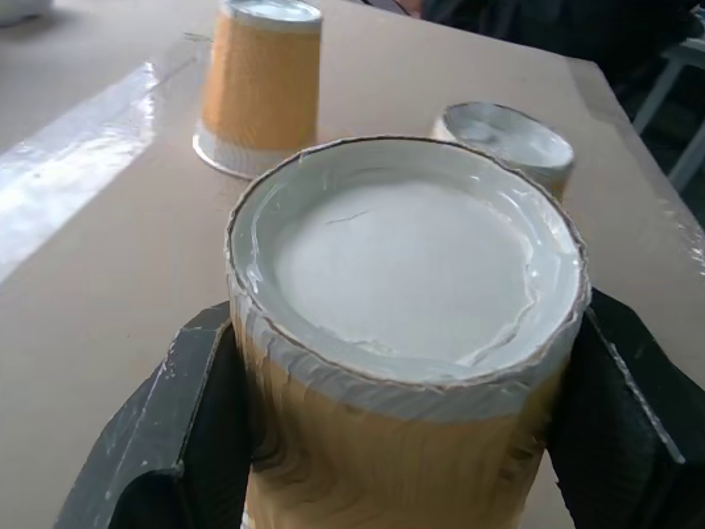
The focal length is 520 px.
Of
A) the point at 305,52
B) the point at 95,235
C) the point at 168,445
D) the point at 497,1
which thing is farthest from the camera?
the point at 497,1

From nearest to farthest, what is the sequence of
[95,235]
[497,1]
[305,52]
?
[95,235]
[305,52]
[497,1]

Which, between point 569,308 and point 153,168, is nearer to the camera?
point 569,308

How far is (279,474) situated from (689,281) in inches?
11.76

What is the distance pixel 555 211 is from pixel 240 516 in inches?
2.70

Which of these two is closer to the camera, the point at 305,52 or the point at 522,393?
the point at 522,393

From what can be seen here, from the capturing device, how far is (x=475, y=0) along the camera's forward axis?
0.798 meters

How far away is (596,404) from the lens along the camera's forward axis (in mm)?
70

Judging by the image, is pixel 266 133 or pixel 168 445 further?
pixel 266 133

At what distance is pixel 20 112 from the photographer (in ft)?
0.952

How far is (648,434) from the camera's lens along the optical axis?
0.060 meters

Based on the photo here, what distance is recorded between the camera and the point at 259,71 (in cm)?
26.0

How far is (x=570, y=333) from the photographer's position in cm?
7.1

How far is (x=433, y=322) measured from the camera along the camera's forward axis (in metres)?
0.072

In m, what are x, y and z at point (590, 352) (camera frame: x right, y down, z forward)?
(0.034, 0.012, 0.073)

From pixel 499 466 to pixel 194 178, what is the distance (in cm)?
24.5

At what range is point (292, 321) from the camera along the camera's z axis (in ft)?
0.222

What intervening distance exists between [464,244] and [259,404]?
0.040 metres

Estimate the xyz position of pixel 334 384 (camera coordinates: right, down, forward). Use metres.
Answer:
(-0.002, 0.015, 0.063)

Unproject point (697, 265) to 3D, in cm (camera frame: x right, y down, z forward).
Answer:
(20.7, 0.1, 31.3)

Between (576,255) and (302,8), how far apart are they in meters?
0.243

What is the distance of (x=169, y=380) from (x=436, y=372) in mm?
35

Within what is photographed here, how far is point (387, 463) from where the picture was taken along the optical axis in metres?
0.066
